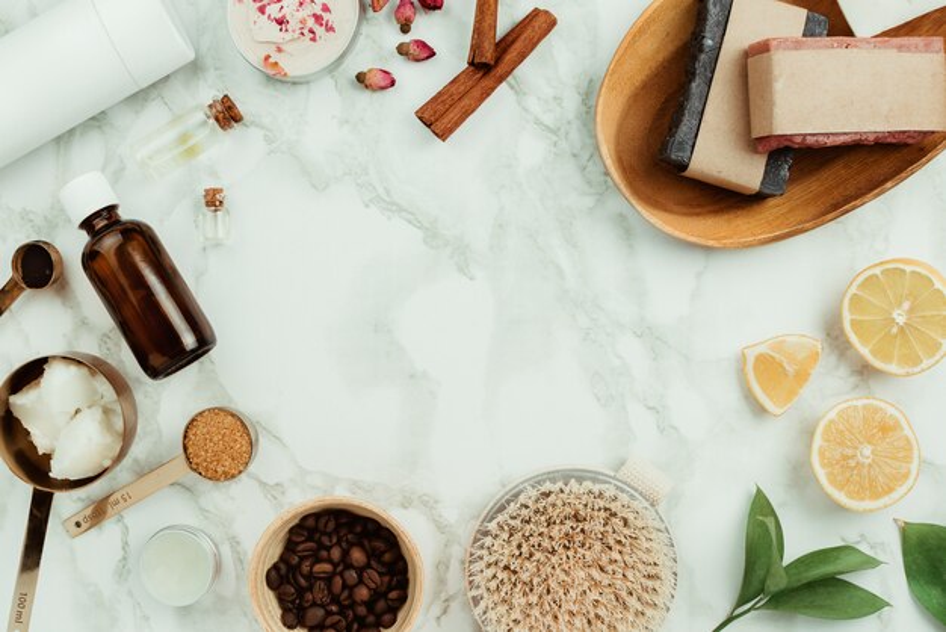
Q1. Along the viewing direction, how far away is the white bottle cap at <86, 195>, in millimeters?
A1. Roughly 607 mm from the viewpoint.

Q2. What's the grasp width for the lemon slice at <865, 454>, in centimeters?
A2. It measures about 5.8 cm.

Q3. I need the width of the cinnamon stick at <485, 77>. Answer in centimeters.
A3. Approximately 1.7 cm.

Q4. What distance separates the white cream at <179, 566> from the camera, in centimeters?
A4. Depth: 66.0 cm.

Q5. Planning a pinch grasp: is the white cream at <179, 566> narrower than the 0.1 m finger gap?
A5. yes

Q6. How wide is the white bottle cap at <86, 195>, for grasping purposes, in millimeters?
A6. Best guess: 26 mm.

